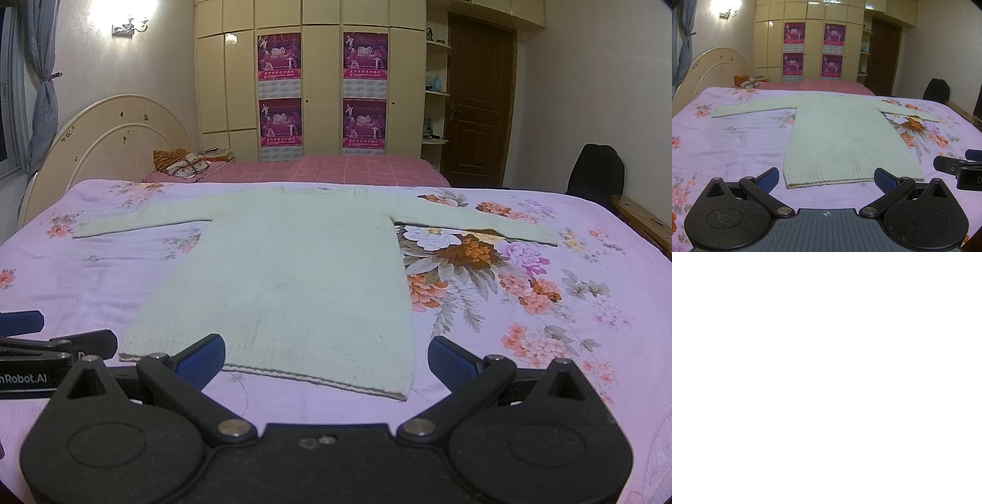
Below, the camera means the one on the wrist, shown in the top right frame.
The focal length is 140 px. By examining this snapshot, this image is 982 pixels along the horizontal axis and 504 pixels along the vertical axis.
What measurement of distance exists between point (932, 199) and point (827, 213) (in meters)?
0.059

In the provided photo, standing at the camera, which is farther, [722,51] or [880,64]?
[880,64]

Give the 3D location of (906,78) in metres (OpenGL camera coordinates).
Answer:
(1.827, 1.315, -2.816)

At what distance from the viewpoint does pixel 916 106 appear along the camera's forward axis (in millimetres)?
757

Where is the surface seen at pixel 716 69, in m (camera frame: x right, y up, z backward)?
(-1.192, 0.706, -1.114)

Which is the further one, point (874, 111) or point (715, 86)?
point (715, 86)

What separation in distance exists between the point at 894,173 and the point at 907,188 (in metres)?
0.271

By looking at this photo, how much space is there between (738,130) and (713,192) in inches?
16.25

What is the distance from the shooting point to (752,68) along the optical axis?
2156 millimetres

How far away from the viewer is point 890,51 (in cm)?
275.0

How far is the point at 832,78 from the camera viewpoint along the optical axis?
2.638 m

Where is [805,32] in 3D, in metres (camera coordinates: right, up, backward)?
(-0.370, 1.792, -2.057)

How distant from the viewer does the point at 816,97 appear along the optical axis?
2.261 feet

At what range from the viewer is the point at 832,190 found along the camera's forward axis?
0.915ft

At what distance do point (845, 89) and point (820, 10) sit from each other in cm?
161.4

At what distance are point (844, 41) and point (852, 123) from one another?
94.65 inches

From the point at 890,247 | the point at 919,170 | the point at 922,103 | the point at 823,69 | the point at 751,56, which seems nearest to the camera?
the point at 890,247

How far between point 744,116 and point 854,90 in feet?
5.205

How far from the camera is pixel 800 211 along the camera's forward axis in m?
0.062

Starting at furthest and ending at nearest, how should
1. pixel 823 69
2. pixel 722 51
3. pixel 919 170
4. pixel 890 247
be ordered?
pixel 823 69, pixel 722 51, pixel 919 170, pixel 890 247

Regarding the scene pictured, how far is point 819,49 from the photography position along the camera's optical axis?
229.4 centimetres

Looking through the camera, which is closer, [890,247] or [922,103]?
[890,247]

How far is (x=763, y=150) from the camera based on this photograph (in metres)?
0.358
